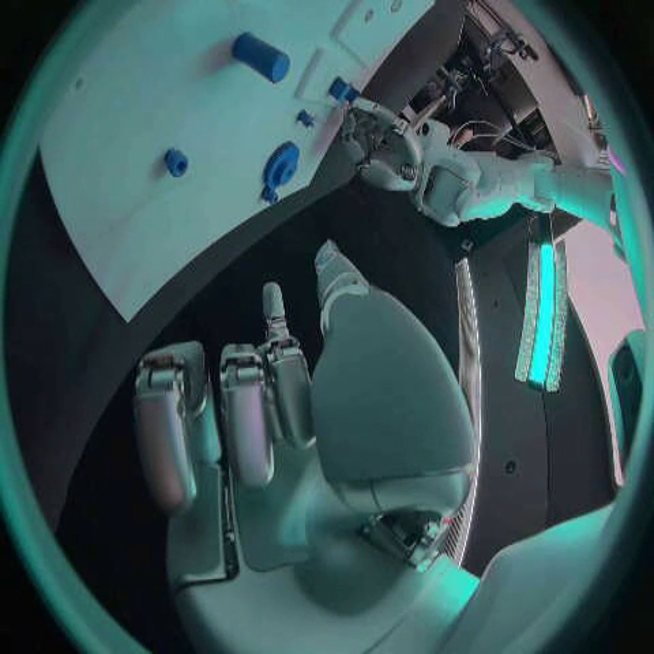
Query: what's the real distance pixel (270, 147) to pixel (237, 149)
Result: Roughly 5.7 cm in a straight line.
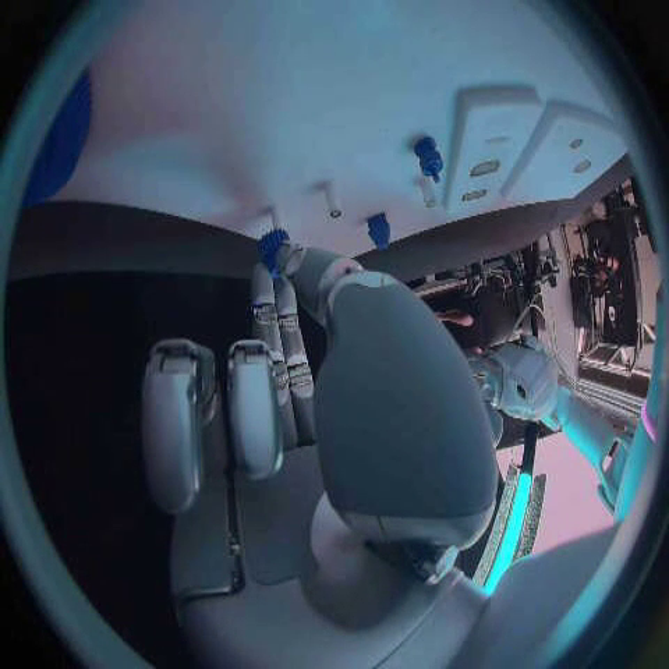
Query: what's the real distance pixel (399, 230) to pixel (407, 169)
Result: Roughly 10.1 cm in a straight line.
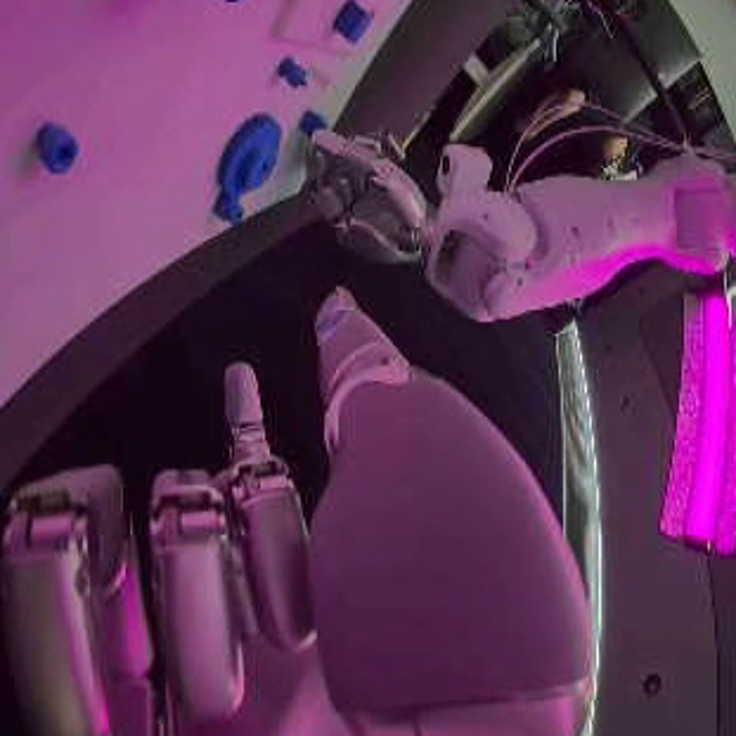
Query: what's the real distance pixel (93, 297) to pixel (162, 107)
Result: Roughly 11.1 cm in a straight line.
